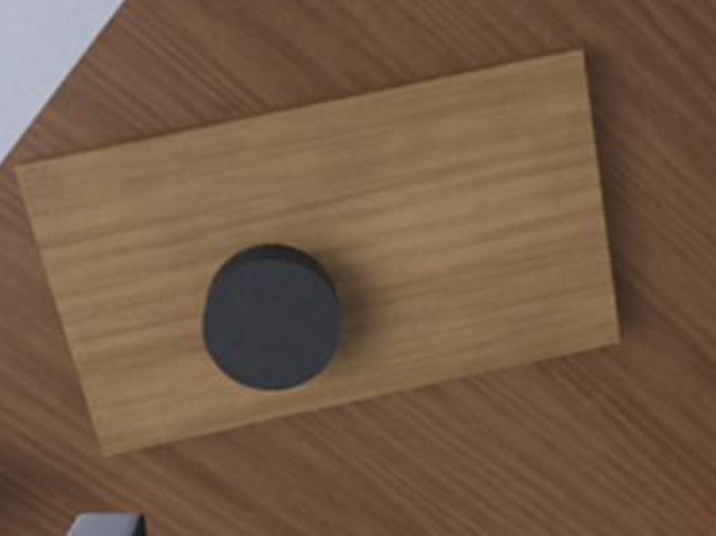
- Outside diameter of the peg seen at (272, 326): 4.8 cm
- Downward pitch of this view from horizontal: 74 deg
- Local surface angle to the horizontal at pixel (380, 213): 0 deg
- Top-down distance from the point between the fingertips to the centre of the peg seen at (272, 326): 3.8 cm
